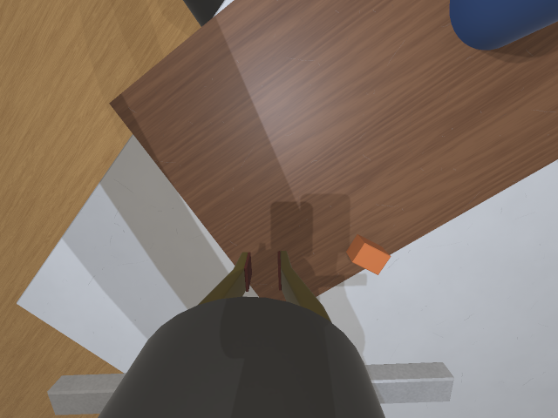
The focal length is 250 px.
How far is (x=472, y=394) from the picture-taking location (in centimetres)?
33.1

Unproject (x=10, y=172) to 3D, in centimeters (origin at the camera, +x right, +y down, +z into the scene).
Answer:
(-118.2, -15.9, 109.9)

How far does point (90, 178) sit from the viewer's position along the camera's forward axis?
109.8 cm

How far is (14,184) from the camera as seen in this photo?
1.111 meters

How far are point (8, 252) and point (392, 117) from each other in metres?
1.718

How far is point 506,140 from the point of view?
0.253 m

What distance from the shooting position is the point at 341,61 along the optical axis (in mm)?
239

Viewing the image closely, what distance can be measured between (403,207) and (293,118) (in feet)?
0.497

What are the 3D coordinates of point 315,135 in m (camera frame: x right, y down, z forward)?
(0.037, -0.075, 0.255)

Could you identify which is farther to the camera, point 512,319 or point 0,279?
point 0,279

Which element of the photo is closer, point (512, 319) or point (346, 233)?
point (346, 233)

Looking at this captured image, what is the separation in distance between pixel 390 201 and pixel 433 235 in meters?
0.066

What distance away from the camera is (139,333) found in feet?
1.045

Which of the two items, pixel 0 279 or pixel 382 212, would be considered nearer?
pixel 382 212

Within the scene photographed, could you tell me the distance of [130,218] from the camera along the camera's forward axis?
0.924ft

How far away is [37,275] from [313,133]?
36.5 cm

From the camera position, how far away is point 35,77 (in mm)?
1004
